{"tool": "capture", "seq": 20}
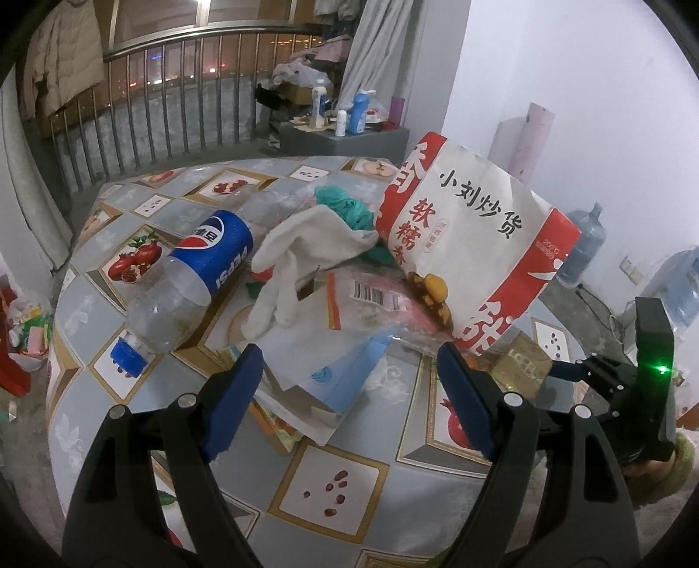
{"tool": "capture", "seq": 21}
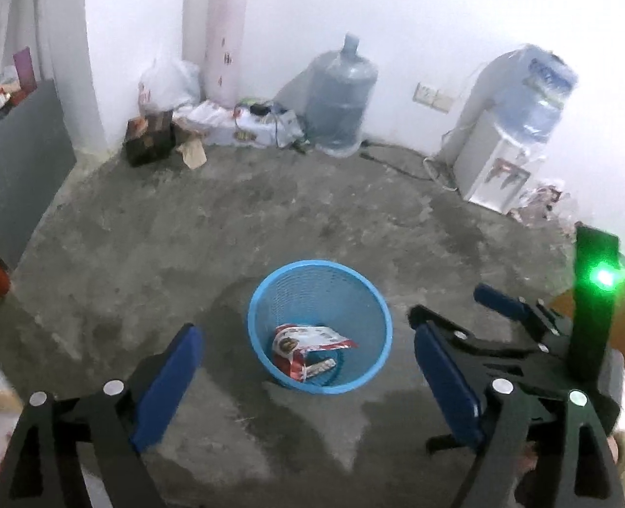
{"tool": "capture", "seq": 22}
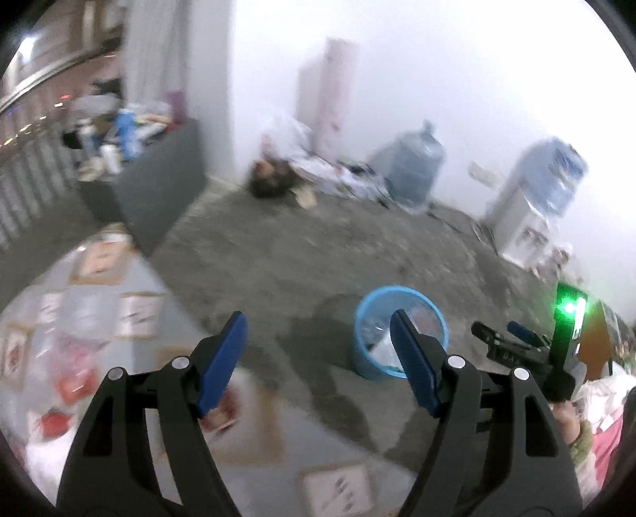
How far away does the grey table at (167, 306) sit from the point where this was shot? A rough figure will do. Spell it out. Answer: ten inches
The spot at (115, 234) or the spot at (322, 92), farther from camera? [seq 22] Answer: the spot at (322, 92)
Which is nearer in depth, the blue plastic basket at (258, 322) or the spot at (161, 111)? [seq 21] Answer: the blue plastic basket at (258, 322)
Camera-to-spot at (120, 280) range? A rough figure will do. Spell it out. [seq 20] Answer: nine inches
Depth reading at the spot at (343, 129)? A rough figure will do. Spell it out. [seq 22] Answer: fifty-one inches
